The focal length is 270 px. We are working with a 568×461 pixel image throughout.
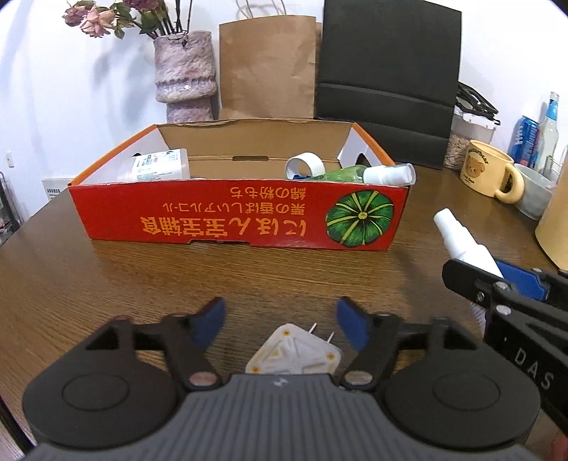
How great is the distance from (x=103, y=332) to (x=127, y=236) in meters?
0.19

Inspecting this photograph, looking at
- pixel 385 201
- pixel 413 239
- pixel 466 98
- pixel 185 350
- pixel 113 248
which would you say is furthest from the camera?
pixel 466 98

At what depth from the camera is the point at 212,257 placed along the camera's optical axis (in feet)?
0.77

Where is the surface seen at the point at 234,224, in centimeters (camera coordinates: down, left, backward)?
(-1.0, 4.1, -22.7)

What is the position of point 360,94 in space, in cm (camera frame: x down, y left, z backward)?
(-24.8, -13.6, -40.1)

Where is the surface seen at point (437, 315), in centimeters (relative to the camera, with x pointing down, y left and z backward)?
(6.4, -12.6, -18.1)

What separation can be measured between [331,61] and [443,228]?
0.37m

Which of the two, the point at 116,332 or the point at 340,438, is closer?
the point at 340,438

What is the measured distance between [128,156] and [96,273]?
178mm

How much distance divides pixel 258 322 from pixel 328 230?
0.323ft

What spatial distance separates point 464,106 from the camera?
0.37 m

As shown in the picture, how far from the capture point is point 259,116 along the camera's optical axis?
1.625 ft

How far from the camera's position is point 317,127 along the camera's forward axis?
1.261 feet

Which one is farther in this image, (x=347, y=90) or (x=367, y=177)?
(x=347, y=90)

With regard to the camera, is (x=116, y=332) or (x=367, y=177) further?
(x=367, y=177)

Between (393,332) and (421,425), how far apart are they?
46 millimetres

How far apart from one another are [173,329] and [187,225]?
15.7cm

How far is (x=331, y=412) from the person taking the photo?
0.05 meters

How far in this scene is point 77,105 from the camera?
0.60 m

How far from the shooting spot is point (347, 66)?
1.237ft

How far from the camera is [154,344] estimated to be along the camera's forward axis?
0.281ft

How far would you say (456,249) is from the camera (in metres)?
0.14

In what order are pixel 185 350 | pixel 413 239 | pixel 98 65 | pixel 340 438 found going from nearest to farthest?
pixel 340 438 → pixel 185 350 → pixel 413 239 → pixel 98 65
